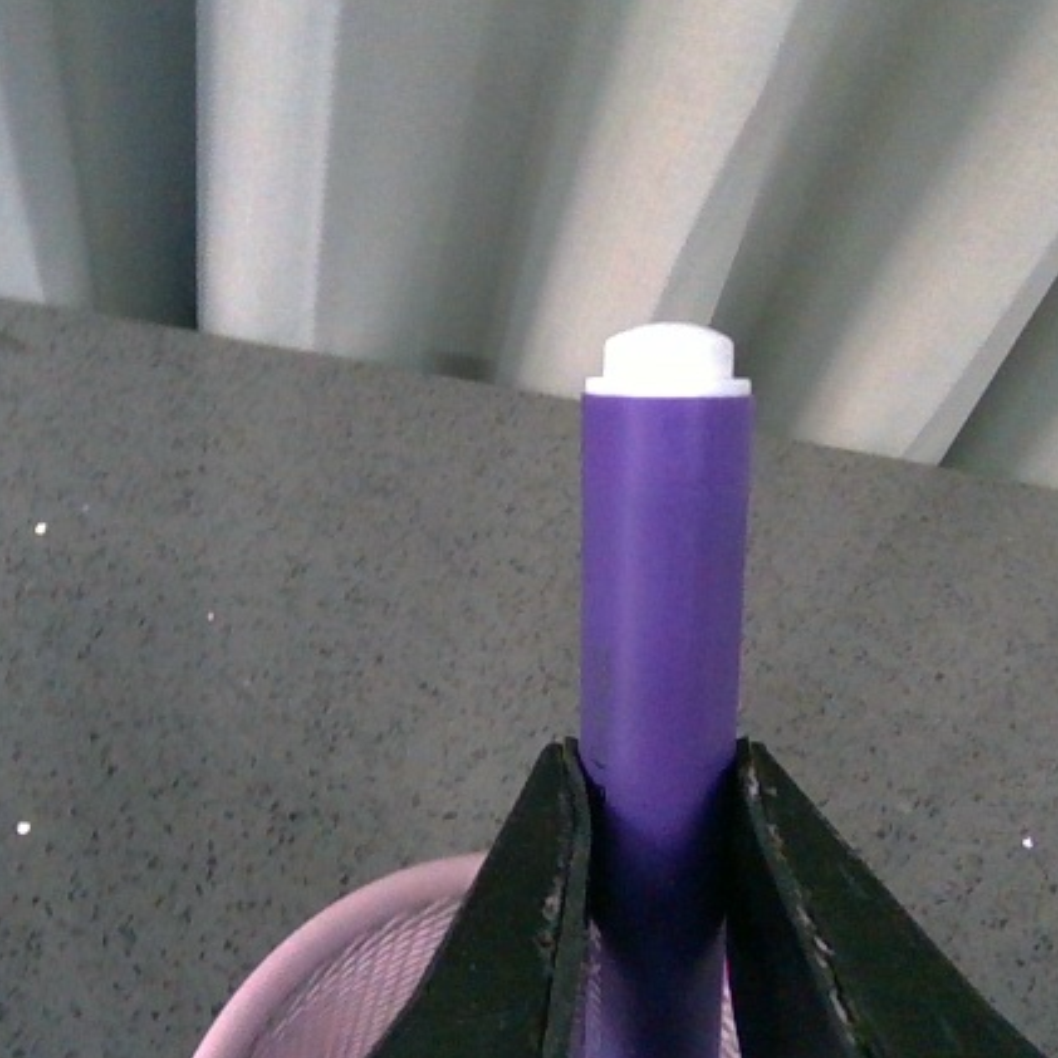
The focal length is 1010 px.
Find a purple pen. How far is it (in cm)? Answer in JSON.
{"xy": [669, 405], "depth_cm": 8.4}
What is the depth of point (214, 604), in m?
0.291
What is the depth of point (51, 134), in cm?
32.6
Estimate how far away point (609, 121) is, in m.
0.348
